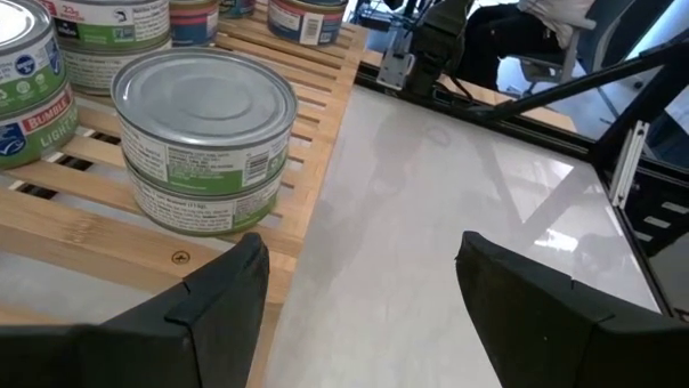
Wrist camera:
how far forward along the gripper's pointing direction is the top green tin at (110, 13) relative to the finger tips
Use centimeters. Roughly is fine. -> About 16 cm
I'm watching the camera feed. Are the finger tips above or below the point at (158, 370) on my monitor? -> Above
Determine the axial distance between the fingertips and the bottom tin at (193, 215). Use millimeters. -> About 76 mm
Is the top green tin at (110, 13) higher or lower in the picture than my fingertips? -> Higher
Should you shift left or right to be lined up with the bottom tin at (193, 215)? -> Left
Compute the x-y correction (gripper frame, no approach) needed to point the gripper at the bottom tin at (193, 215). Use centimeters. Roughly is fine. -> 8 cm left, 2 cm down
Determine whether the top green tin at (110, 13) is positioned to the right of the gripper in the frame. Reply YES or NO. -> NO
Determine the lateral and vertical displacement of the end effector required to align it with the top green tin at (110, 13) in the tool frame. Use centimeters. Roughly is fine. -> 15 cm left, 8 cm up
